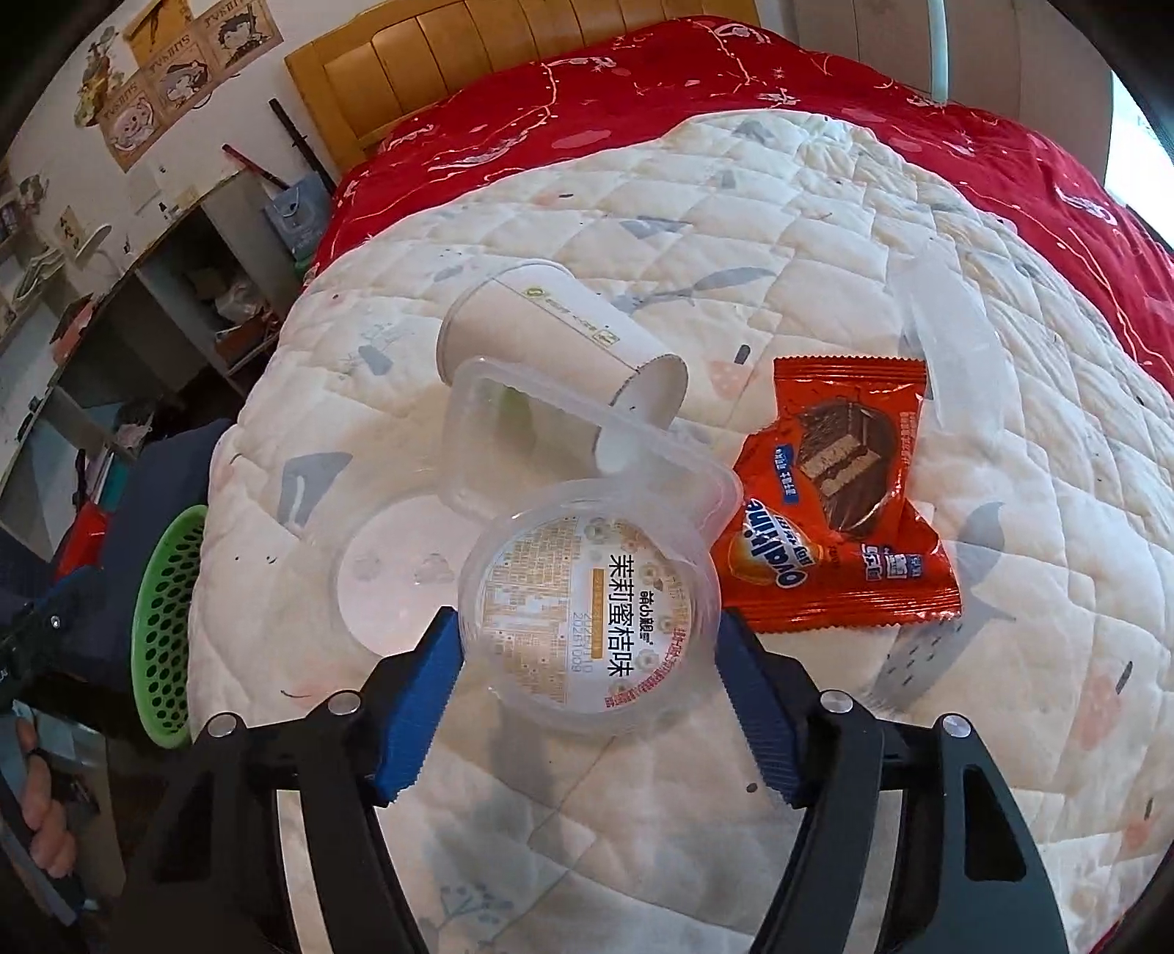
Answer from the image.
Which way should the orange snack wrapper located at (825, 544) slide to reach the farther side edge of the photo, left or right? Left
If you stuck a marker halfway between the orange snack wrapper located at (825, 544) and the white paper cup located at (532, 316), which side of the marker would the orange snack wrapper located at (825, 544) be on, left or right? Right
